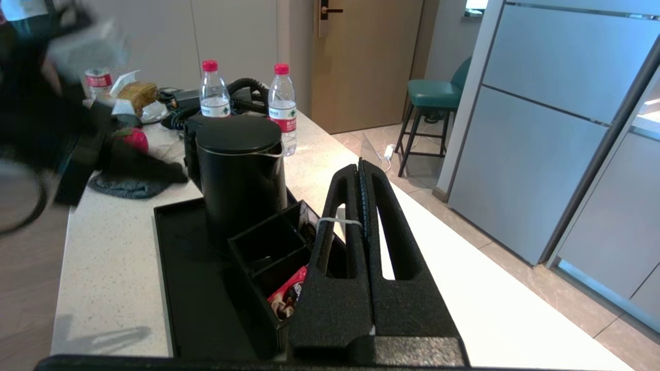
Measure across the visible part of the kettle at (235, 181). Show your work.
Real size ~ 17.2 cm
Edge pixels: (231, 116), (239, 232)
Size in the image = sqrt((239 - 231)**2 + (232 - 116)**2) = 116 px
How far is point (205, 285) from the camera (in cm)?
46.4
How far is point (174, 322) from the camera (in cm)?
41.3
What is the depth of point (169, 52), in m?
2.082
